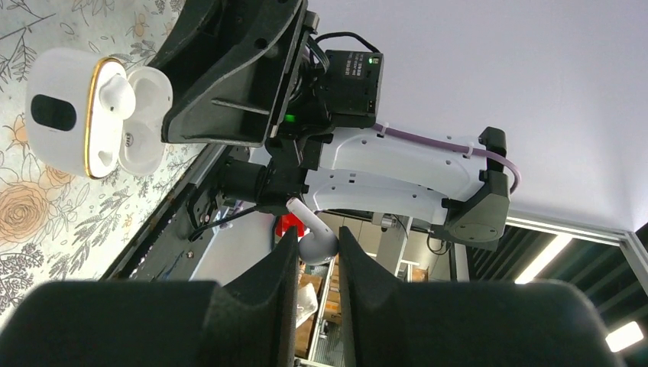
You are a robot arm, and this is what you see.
the depth at the charging case in centimeters? Roughly is fine. Digits only.
13
Camera-to-little white earbud at (115, 91) range in centimeters? Roughly is fine. Digits only.
14
Could you tell me whether the little white earbud at (115, 91) would fit into a gap 4 centimeters wide?
yep
